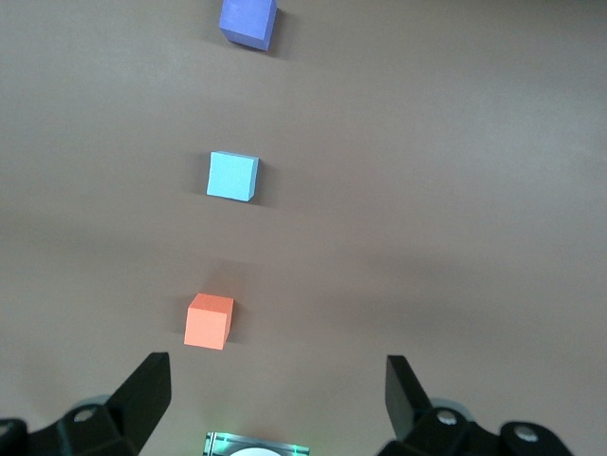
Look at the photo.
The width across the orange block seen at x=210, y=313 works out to 2.6 in.
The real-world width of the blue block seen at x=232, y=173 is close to 2.4 in.
